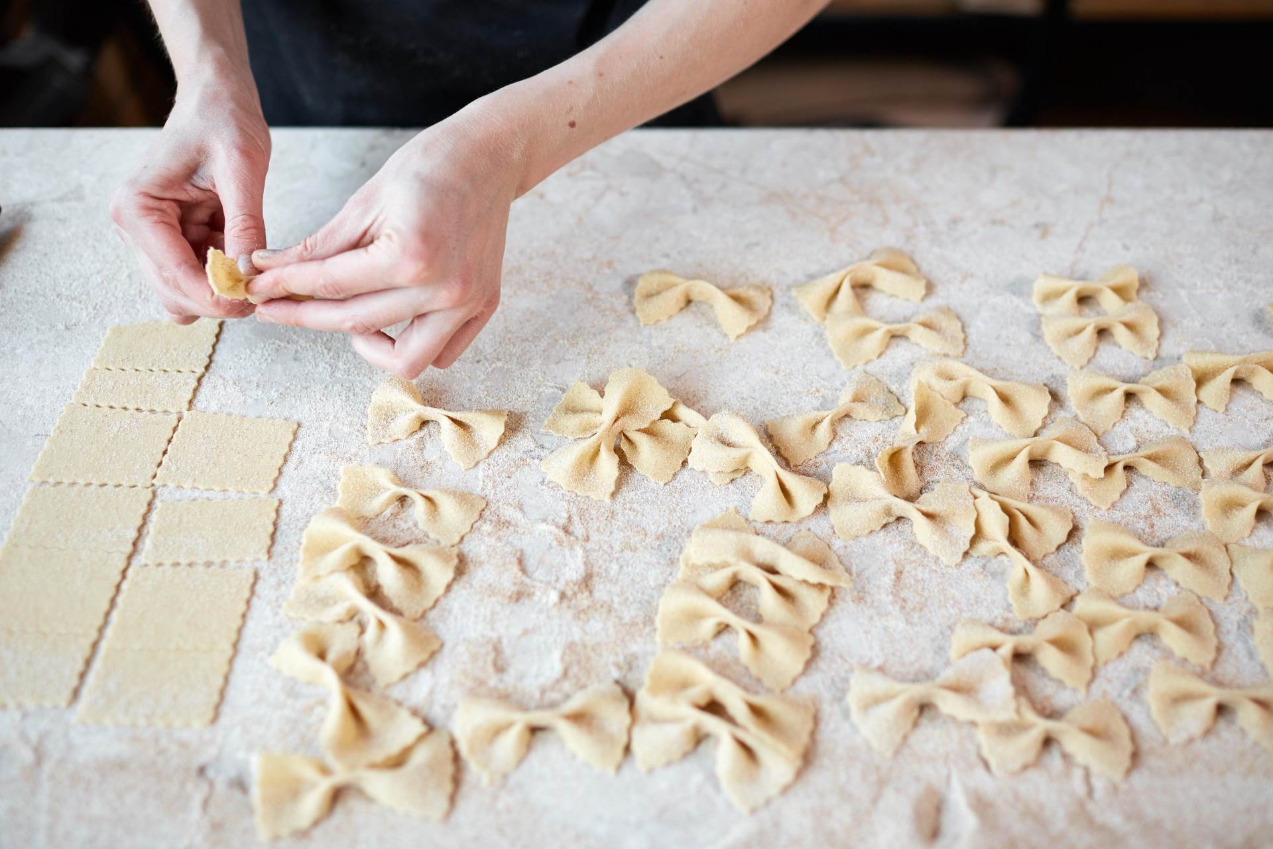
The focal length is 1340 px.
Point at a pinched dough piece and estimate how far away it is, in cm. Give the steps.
Position in the image: (722, 718)
Opposite edges: (636, 692), (801, 763)
Size in pixels = sqrt((801 - 636)**2 + (763 - 692)**2) = 180 px
Actual size ~ 6.2 cm
Depth = focal length * actual size / size in pixels = 1340 * 6.2 / 180 = 46.2 cm
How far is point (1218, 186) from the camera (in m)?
0.679
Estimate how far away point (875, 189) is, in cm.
67.7
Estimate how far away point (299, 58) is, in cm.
69.7
